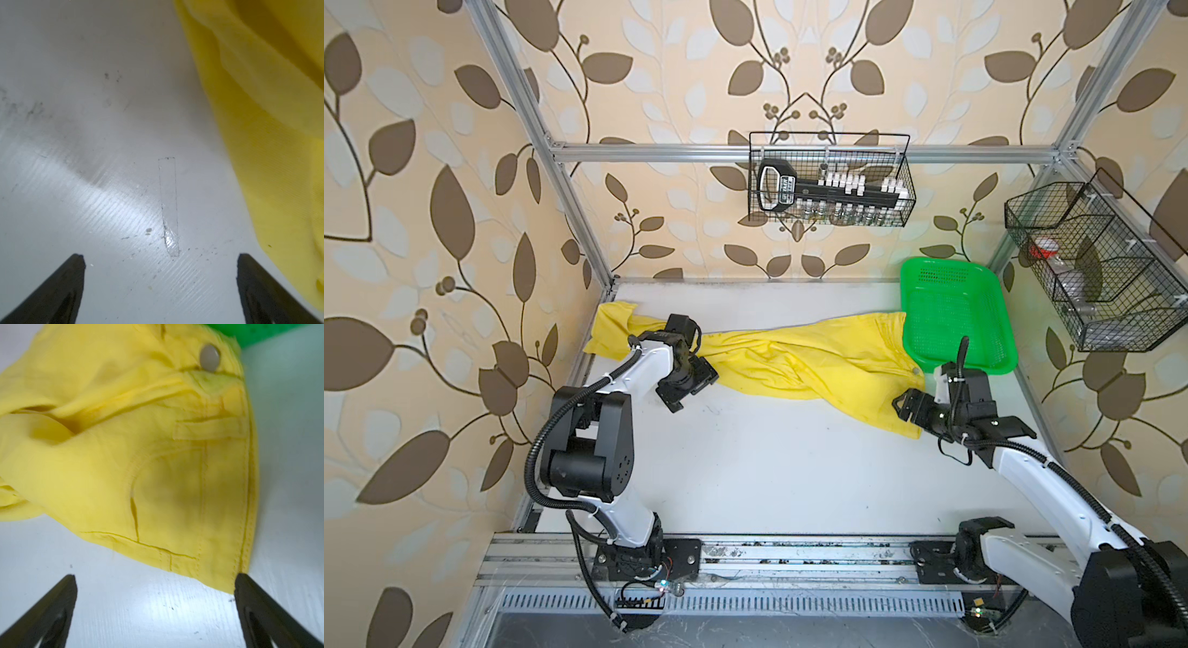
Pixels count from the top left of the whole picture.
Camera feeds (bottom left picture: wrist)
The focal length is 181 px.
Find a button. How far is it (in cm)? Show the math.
Location: (209, 355)
Edges: (199, 357), (219, 357)
Apparent span = 219 - 199 = 20 px
Real span ≈ 1.6 cm
Distance = focal length · real span / apparent span = 181 · 1.6 / 20 = 14.5 cm
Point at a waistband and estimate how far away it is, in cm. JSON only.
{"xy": [250, 480], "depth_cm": 14.0}
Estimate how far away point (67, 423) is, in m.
0.207
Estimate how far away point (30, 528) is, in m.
0.270
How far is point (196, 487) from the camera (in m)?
0.149
